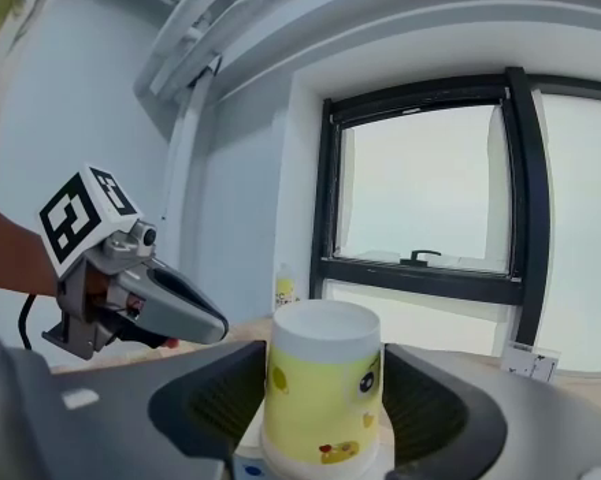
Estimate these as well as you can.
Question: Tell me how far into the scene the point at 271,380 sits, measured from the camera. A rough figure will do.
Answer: 0.08 meters

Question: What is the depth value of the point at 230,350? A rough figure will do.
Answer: 0.08 meters

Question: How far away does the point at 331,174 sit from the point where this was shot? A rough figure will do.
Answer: 1.00 meters

